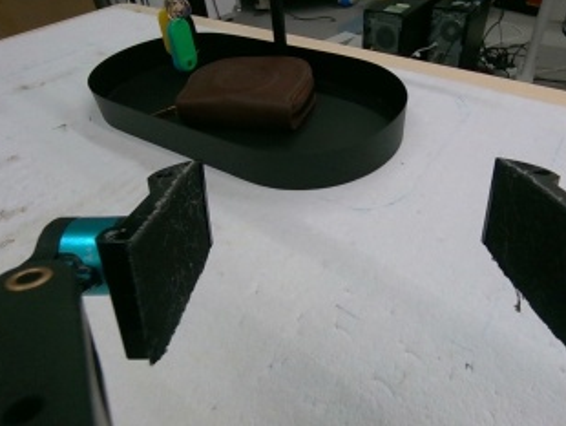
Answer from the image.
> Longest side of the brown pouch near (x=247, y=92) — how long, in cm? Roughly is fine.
11
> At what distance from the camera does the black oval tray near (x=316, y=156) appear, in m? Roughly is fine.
0.25
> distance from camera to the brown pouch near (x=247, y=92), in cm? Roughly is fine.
31
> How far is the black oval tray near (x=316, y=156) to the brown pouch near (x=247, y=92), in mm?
104
